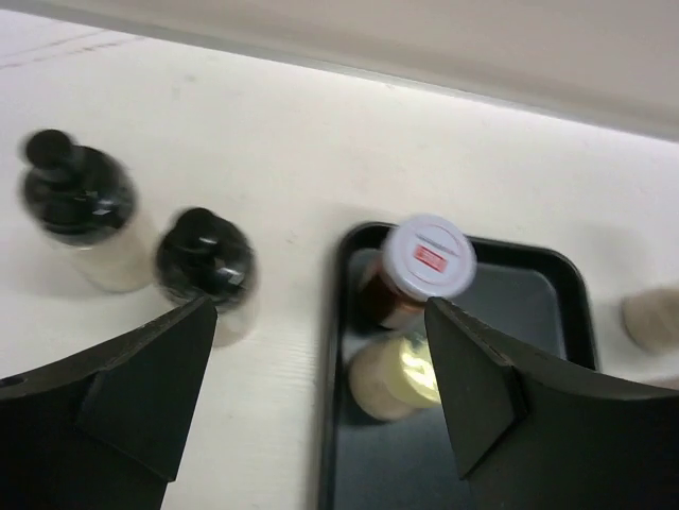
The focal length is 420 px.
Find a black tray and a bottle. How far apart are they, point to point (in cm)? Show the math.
Black tray: at (526, 291), depth ≈ 39.6 cm
Bottle: at (79, 196), depth ≈ 22.4 cm
Difference across the image ≈ 33.2 cm
Depth difference = 39.6 - 22.4 = 17.2 cm
Straight-line distance = sqrt(difference across the image^2 + depth difference^2) = sqrt(33.2^2 + 17.2^2) = 37.4 cm
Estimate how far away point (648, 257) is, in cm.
44.4
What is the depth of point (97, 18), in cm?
42.2
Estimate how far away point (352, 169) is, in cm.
41.0
